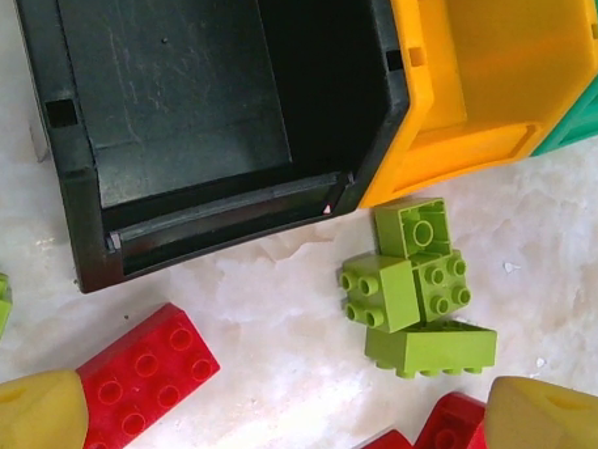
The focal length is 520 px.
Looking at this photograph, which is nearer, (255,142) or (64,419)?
(64,419)

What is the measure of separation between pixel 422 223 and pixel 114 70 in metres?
0.163

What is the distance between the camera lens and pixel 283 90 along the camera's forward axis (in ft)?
0.790

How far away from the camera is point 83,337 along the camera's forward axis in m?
0.207

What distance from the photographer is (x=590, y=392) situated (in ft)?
1.242

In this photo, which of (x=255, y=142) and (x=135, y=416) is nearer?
(x=135, y=416)

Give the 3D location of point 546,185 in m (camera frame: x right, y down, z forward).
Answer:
(0.166, -0.026, 0.349)

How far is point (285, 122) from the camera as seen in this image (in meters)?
0.245

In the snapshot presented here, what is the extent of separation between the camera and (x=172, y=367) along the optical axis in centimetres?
20.7

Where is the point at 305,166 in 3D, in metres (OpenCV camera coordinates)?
(0.003, -0.027, 0.241)

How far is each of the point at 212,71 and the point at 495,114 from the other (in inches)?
6.37

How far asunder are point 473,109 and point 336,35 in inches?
5.29

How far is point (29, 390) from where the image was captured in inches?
3.17

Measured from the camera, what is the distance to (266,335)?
9.78 inches

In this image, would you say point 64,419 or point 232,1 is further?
point 232,1

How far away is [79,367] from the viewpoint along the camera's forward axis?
207 millimetres

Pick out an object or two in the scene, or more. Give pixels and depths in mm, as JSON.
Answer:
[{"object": "pale marbled table", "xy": [251, 301], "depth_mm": 244}, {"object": "black plastic bin", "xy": [186, 64], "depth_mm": 223}]

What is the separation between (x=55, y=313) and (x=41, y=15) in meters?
0.120
